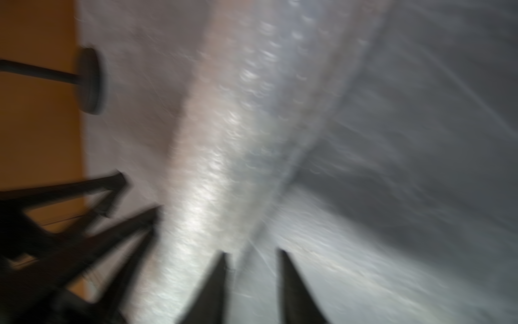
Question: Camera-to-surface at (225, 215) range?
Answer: 120 mm.

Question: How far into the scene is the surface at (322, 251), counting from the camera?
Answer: 124 mm.

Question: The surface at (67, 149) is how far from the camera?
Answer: 419 mm.

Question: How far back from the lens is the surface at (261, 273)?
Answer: 156 mm.

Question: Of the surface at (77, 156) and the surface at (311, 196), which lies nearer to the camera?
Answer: The surface at (311, 196).

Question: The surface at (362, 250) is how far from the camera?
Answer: 110 mm.

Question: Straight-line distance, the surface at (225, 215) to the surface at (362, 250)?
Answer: 87 mm.

